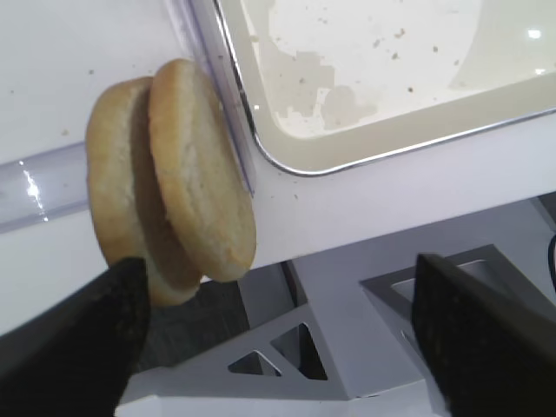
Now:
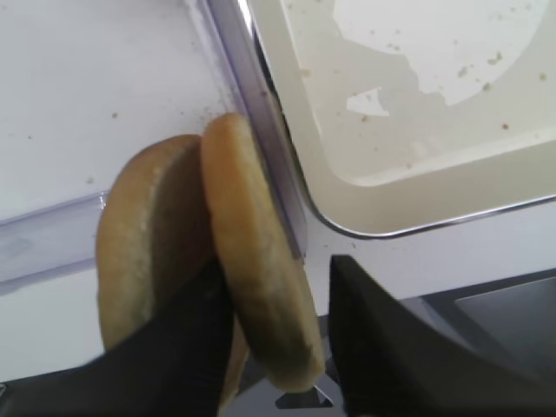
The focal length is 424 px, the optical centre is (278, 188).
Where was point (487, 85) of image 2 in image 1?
[395, 55]
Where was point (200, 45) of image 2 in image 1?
[166, 12]
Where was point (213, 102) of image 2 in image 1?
hidden
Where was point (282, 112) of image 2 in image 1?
[234, 65]
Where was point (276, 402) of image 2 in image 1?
[229, 364]
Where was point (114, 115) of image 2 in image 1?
[90, 72]
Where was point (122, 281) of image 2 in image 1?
[107, 161]
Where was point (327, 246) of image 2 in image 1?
[274, 197]
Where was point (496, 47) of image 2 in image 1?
[401, 23]
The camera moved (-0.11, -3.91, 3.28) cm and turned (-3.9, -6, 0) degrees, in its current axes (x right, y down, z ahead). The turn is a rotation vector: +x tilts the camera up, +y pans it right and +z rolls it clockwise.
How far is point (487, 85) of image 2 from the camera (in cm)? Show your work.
Same point in image 1: (395, 55)
Lens distortion: small
Corrected for the turn = (395, 55) rotated by (3.9, 6, 0) degrees = (448, 17)
Shift in y = 17 - 85 = -68 px
Pixels from centre = 17 - 188 = -171 px
Depth = (focal length · move down - pixels from centre · move ahead) / shift = (424 · (-3.91) - (-171) · 3.28) / (-68) = (-1657.84 - (-560.88)) / (-68) = -1096.96 / (-68) = 16.1 cm
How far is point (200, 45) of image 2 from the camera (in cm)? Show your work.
Same point in image 1: (166, 12)
Lens distortion: small
Corrected for the turn = (166, 12) rotated by (3.9, 6, 0) degrees = (210, -19)
Shift in y = -19 - 45 = -64 px
Pixels from centre = -19 - 188 = -207 px
Depth = (focal length · move down - pixels from centre · move ahead) / shift = (424 · (-3.91) - (-207) · 3.28) / (-64) = (-1657.84 - (-678.96)) / (-64) = -978.88 / (-64) = 15.3 cm
